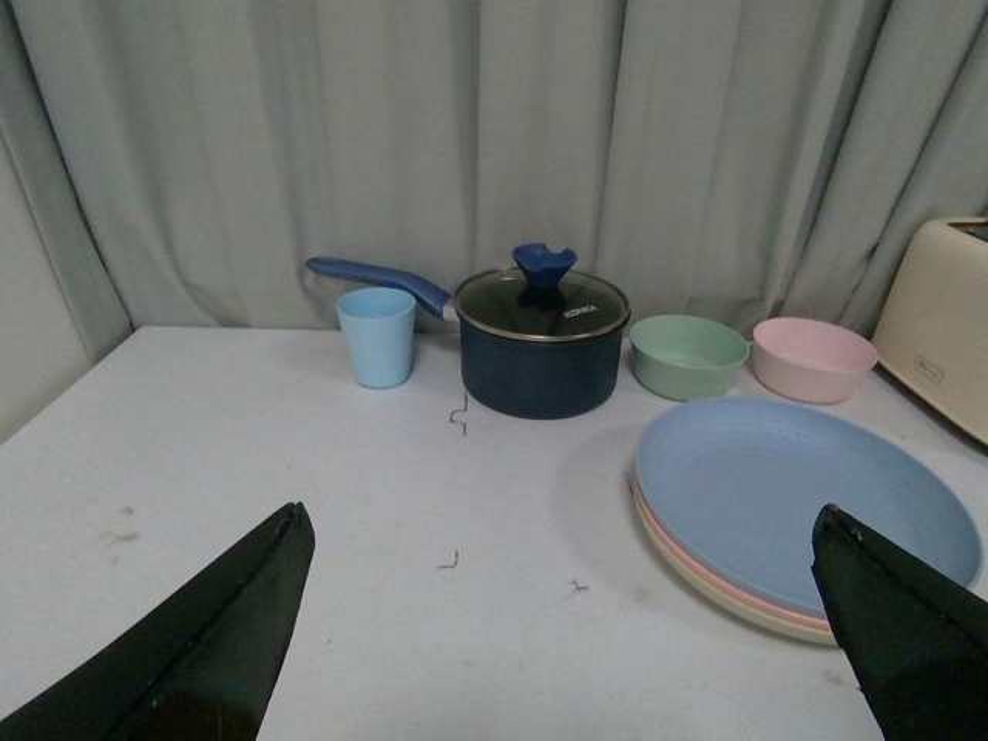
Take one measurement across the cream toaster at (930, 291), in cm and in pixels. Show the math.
Actual size ≈ 18.0 cm
Opposite edges: (930, 223), (930, 405)
Apparent size = 405 - 223 = 182 px
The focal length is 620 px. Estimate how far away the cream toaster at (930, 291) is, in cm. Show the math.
Distance = focal length · actual size / apparent size = 620 · 18.0 / 182 = 61.3 cm
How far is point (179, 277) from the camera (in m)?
0.677
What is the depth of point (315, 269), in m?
0.655
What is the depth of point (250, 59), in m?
0.535
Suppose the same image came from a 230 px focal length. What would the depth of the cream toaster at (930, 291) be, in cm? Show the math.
Distance = focal length · actual size / apparent size = 230 · 18.0 / 182 = 22.7 cm
